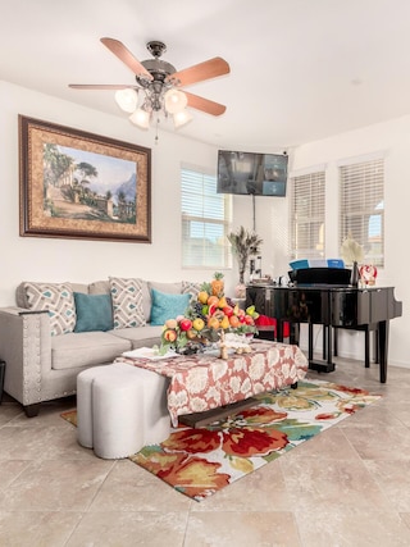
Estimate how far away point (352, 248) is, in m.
4.11
